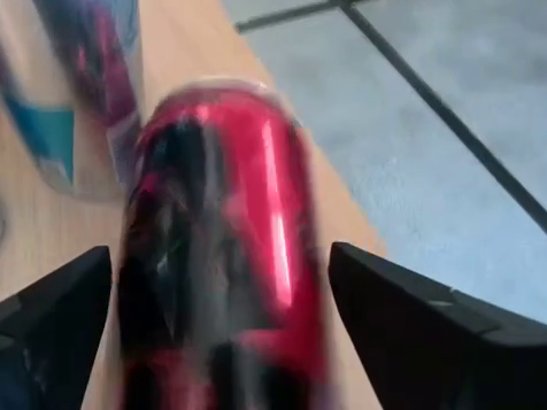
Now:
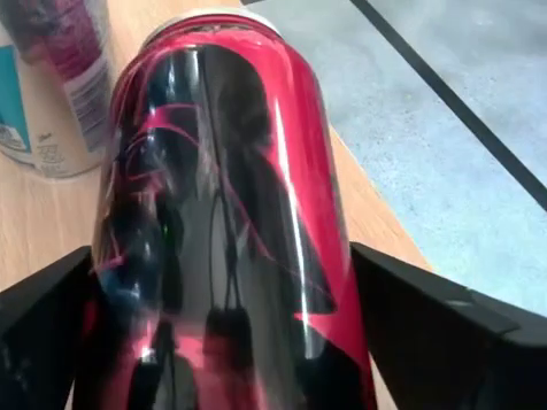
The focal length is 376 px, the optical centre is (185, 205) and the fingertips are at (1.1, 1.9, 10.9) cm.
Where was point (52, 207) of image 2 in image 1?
[84, 229]
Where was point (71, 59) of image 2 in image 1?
[114, 112]
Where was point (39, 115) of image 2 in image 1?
[81, 155]
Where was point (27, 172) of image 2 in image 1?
[65, 199]
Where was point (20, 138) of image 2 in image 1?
[65, 172]
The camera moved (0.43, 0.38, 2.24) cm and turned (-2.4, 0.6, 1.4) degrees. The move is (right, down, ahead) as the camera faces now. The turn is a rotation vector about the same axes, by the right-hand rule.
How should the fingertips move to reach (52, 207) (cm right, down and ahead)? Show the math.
Match in image 1: (84, 229)
Lens distortion: small
With the camera's turn undone = (84, 229) rotated by (2.4, -0.6, -1.4) degrees = (80, 216)
Shift in x = 80 - 52 = 28 px
Pixels from centre = 80 - 185 = -105 px
Depth = (focal length × move right - pixels from centre × move ahead) / shift = (376 × 0.43 - (-105) × 2.24) / 28 = (161.68 - (-235.2)) / 28 = 396.88 / 28 = 14.2 cm
Right of the camera = (x - centre x) × depth / focal length = (52 - 185) × 14.2 / 376 = -5.0 cm
Down from the camera = (y - centre y) × depth / focal length = (207 - 205) × 14.2 / 376 = 0.1 cm
Offset = (right, down, depth) - fingertips = (-5.0, 0.1, 14.2) - (1.1, 1.9, 10.9) = (-6.1, -1.8, 3.3) cm
Would the fingertips close on that exact spot? no
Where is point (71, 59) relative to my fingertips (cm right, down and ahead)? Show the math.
Match in image 1: (114, 112)
Lens distortion: small
With the camera's turn undone = (114, 112) rotated by (2.4, -0.6, -1.4) degrees = (107, 97)
Shift in y = 97 - 59 = 38 px
Pixels from centre = 97 - 205 = -108 px
Depth = (focal length × move down - pixels from centre × move ahead) / shift = (376 × 0.38 - (-108) × 2.24) / 38 = (142.88 - (-241.92)) / 38 = 384.8 / 38 = 10.1 cm
Right of the camera = (x - centre x) × depth / focal length = (71 - 185) × 10.1 / 376 = -3.1 cm
Down from the camera = (y - centre y) × depth / focal length = (59 - 205) × 10.1 / 376 = -3.9 cm
Offset = (right, down, depth) - fingertips = (-3.1, -3.9, 10.1) - (1.1, 1.9, 10.9) = (-4.2, -5.8, -0.8) cm
Would the fingertips close on that exact spot? no
